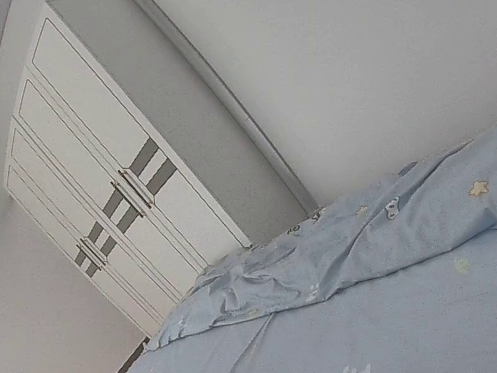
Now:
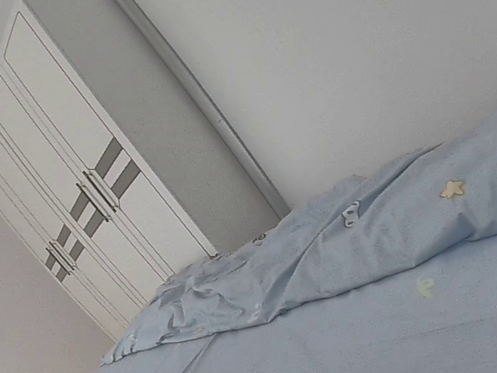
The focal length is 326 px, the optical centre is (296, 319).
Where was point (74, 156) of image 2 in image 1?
[108, 156]
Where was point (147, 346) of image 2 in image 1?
[199, 330]
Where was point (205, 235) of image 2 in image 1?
[239, 228]
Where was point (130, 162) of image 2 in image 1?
[166, 161]
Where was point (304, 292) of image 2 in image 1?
[358, 273]
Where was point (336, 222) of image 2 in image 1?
[380, 215]
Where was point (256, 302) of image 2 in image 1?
[312, 283]
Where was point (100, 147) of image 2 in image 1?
[135, 147]
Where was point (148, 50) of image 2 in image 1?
[174, 53]
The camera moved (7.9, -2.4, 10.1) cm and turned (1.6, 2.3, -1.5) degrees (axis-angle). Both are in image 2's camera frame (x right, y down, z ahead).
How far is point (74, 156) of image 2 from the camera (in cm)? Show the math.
Match in image 1: (108, 156)
Lens distortion: too large to triangulate
Depth ≈ 121.8 cm
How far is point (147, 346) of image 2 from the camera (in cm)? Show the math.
Match in image 1: (199, 330)
Lens distortion: too large to triangulate
Depth ≈ 90.2 cm
